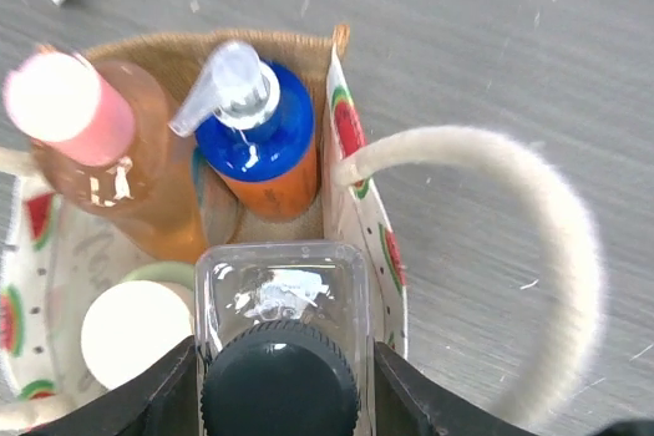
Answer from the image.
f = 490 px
Q1. Let me know whether the peach-pink bottle at (89, 122) exceeds 10 cm in width. (yes/no)
A1. no

Q2. Which has more distance from the camera: the peach-pink bottle at (89, 122) or the cream cap at (136, 331)?
A2. the cream cap

Q3. which is nearer, the black cap at (280, 402) or the blue pump bottle at (263, 130)
A3. the black cap

